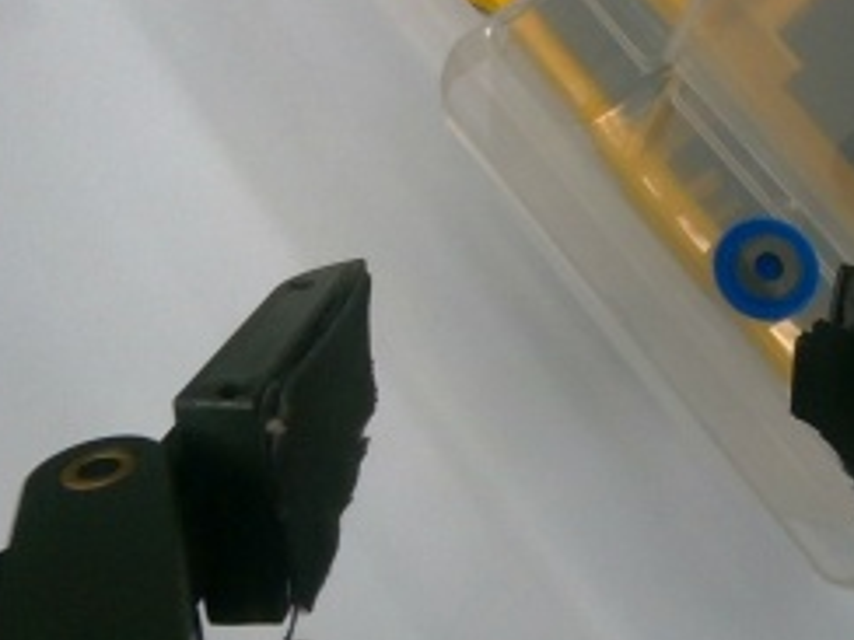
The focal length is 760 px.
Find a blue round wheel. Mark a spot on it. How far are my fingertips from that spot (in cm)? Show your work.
Where the fingertips would meet: pixel (580, 319), depth ≈ 11.2 cm
Blue round wheel: pixel (764, 267), depth ≈ 20.8 cm
Forward = object depth - fingertip depth = 20.8 - 11.2 = 9.6 cm
Right of the fingertips ≈ 5.8 cm
Down from the fingertips ≈ -0.9 cm
Total distance = √(forward² + right² + down²) = √(9.6² + 5.8² + (-0.9)²) = 11.3 cm
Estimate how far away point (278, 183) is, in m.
0.337
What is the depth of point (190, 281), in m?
0.324
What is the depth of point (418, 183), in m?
0.341
